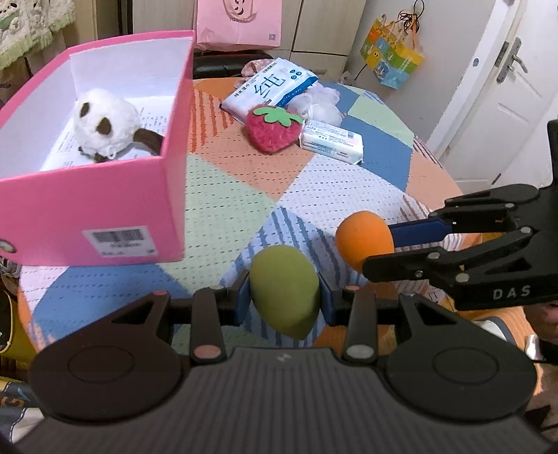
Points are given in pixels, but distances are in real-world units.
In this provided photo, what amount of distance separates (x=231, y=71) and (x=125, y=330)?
91.4cm

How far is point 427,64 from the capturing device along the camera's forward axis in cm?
75.6

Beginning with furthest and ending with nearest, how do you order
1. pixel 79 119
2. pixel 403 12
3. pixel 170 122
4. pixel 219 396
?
1. pixel 403 12
2. pixel 79 119
3. pixel 170 122
4. pixel 219 396

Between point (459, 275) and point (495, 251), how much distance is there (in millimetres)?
27

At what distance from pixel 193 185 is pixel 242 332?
151 millimetres

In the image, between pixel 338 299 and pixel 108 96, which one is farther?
pixel 108 96

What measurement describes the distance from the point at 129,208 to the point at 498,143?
1.504m

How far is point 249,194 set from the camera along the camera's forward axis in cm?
25.7

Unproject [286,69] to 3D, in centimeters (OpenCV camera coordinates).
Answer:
(0.6, -20.6, 32.5)

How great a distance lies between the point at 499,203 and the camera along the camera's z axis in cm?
14.7

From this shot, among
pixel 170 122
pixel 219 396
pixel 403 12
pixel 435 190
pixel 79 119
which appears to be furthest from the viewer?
pixel 403 12

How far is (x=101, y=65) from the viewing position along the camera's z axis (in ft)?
0.861

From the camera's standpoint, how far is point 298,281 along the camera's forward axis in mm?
132

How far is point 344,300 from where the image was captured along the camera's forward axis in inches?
4.43

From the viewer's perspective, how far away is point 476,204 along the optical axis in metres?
0.167

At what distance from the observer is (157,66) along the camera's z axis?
0.298m

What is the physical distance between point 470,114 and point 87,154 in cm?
115.8

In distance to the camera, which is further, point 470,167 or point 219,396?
point 470,167

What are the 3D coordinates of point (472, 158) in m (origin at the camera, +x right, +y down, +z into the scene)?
(0.927, -0.280, 0.996)

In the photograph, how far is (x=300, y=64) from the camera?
43.78 inches

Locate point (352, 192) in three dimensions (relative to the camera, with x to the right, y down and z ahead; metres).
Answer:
(0.080, -0.026, 0.287)

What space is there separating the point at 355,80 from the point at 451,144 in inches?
23.67

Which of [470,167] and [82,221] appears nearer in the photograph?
[82,221]
